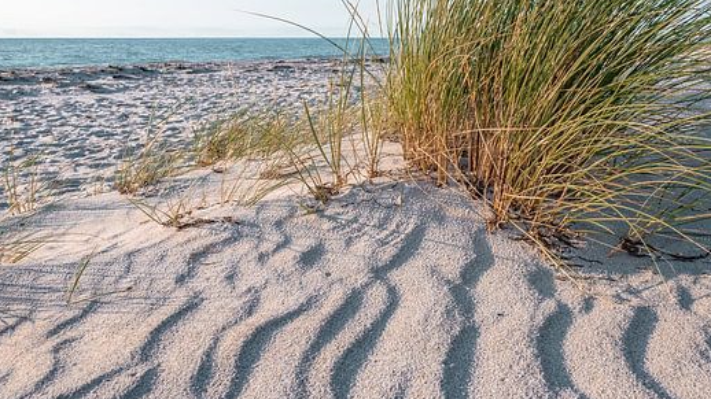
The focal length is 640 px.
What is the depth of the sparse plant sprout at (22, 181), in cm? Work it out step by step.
Endpoints: (24, 157), (24, 213)
Actual size ≈ 32.5 cm
Apparent size = 213 − 157 = 56 px
Depth = focal length × actual size ÷ apparent size = 640 × 32.5 ÷ 56 = 371.4 cm
